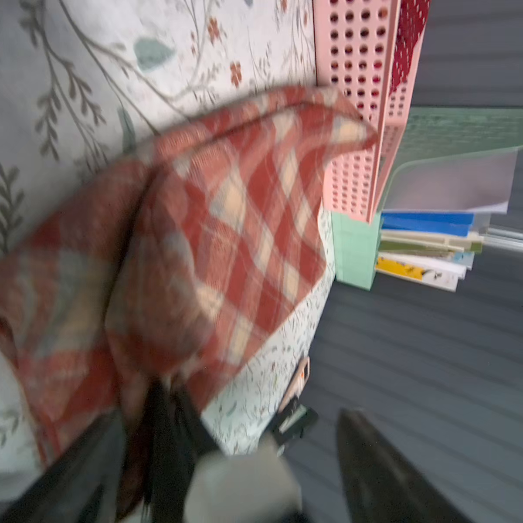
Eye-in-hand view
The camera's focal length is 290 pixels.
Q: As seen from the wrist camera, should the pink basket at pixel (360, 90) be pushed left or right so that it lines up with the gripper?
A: left
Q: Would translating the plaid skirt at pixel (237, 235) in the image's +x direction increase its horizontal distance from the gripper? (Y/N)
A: Y.
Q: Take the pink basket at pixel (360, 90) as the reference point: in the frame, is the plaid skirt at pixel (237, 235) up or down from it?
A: down
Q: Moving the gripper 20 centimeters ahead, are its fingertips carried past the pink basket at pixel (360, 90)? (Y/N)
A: N.
